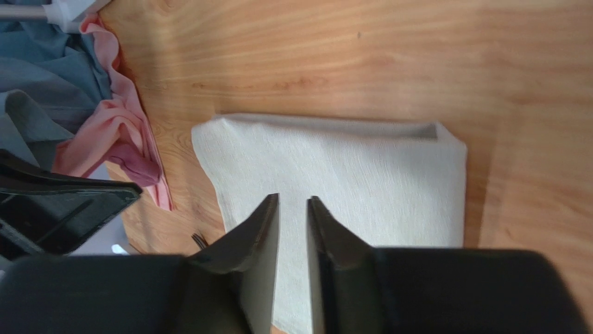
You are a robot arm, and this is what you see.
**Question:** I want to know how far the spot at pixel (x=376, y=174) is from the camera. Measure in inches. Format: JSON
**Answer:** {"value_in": 7.9}

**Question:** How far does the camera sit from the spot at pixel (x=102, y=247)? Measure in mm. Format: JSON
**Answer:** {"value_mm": 765}

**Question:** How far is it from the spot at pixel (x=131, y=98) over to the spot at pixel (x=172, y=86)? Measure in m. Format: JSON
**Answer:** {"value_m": 0.122}

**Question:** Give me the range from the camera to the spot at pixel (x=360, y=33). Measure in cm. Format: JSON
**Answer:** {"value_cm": 18.7}

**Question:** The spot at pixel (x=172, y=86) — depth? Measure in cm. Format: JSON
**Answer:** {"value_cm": 37.2}

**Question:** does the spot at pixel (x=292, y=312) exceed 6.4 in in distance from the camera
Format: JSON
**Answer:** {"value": true}

